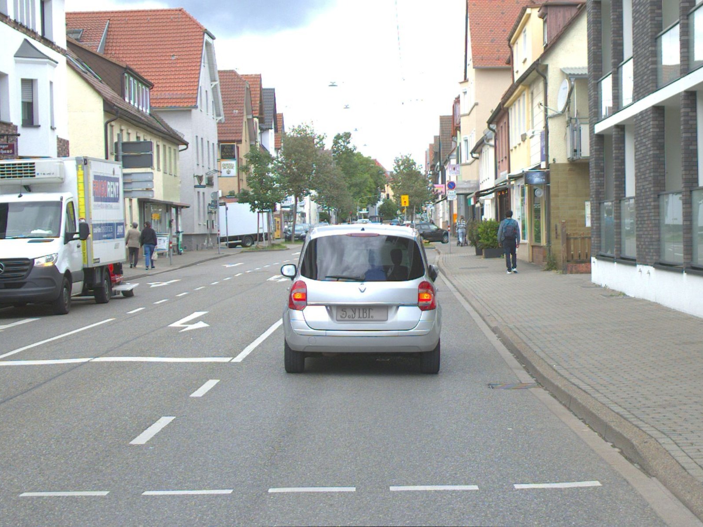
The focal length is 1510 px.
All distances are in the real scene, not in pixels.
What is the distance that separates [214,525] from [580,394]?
586cm

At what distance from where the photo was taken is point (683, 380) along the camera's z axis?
13.5m

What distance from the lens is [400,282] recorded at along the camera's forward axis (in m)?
15.1

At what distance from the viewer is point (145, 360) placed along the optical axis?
17.1 metres

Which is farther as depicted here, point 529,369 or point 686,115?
point 686,115

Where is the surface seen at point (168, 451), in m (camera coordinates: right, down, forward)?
(-1.27, 1.30, 10.45)

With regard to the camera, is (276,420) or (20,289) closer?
(276,420)

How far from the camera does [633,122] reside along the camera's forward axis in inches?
1153

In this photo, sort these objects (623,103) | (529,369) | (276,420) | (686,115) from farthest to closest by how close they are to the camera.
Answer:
1. (623,103)
2. (686,115)
3. (529,369)
4. (276,420)

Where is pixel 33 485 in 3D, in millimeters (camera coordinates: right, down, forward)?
(-1887, 1309, 8960)

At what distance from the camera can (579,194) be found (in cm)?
4184

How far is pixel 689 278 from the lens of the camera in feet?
75.9

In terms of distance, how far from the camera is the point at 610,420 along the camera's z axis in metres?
11.0

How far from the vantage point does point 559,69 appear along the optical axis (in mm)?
41774

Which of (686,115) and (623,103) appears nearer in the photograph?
(686,115)

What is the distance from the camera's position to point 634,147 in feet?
97.6

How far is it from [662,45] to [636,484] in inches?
699

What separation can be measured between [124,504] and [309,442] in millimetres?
2617

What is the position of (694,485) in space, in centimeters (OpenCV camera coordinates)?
(189, 122, 829)

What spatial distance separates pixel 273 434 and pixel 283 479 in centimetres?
213

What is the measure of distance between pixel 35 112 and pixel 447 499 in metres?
36.1

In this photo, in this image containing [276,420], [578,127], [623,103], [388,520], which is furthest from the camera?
[578,127]

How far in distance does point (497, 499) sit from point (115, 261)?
22.8 m
